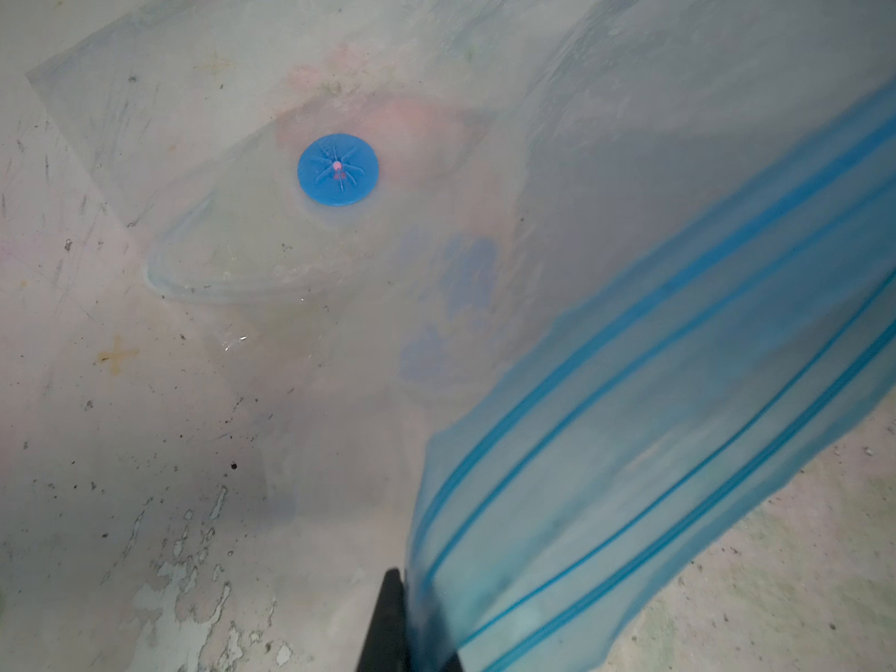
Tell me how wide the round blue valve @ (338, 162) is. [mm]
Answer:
54 mm.
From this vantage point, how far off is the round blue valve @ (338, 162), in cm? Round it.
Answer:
25 cm.
